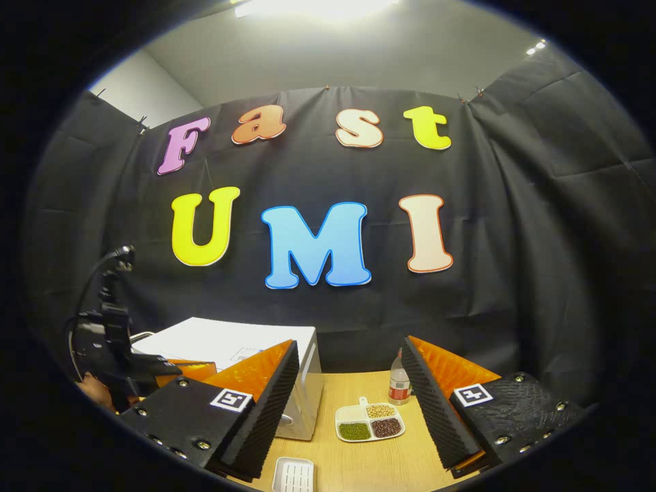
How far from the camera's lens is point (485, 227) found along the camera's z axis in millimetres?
651

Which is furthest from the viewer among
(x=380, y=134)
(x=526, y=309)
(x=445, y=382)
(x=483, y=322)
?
(x=380, y=134)

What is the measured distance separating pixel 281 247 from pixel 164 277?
534 millimetres

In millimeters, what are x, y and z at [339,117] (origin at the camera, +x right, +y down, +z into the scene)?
(37, -600, 754)

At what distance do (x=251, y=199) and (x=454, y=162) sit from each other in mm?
798

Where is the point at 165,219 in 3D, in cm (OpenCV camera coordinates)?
(-67.6, -12.6, 71.2)

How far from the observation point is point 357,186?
72.9 centimetres

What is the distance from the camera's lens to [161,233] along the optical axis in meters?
0.71

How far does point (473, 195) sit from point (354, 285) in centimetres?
59.6

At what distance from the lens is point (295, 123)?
2.450 ft

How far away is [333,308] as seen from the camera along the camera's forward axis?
2.290 feet

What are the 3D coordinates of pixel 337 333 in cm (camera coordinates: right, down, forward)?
(2.7, 33.4, 68.8)

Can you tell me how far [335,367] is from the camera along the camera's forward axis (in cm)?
67.2

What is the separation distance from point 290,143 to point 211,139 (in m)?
0.37

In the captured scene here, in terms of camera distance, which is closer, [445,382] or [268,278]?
[445,382]

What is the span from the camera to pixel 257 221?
719 mm

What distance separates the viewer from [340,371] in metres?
0.67

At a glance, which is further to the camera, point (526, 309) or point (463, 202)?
point (463, 202)

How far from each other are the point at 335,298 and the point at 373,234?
0.883 feet

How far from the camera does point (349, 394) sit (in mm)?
489

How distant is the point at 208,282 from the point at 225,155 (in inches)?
21.78

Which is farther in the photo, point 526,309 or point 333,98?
point 333,98

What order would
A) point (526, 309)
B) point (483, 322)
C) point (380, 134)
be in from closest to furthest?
point (526, 309), point (483, 322), point (380, 134)
